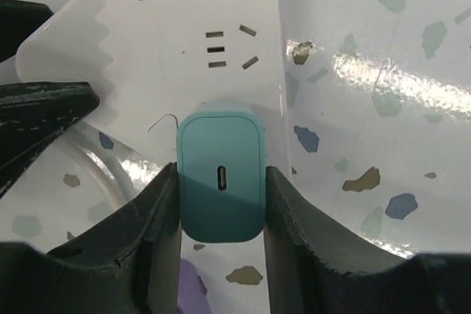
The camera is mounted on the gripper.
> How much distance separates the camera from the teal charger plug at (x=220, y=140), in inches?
approximately 5.0 inches
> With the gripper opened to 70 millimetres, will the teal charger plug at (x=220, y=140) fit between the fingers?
yes
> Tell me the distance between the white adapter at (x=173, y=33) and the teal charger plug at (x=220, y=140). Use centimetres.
approximately 6.7 centimetres
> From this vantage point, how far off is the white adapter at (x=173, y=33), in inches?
approximately 6.9 inches
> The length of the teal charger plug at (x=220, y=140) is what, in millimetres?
approximately 43 millimetres
